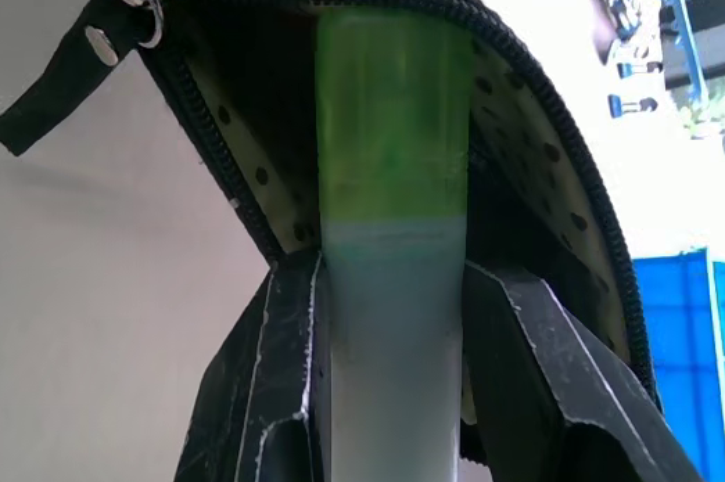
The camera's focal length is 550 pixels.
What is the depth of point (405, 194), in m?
0.085
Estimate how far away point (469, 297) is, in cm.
8.9
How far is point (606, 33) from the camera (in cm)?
49.7
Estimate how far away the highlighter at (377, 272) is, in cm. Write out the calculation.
True size ~ 2.2 cm
Edges: (329, 272), (462, 272)
Apparent size = 462 - 329 = 133 px
Depth = focal length * true size / apparent size = 550 * 2.2 / 133 = 9.1 cm
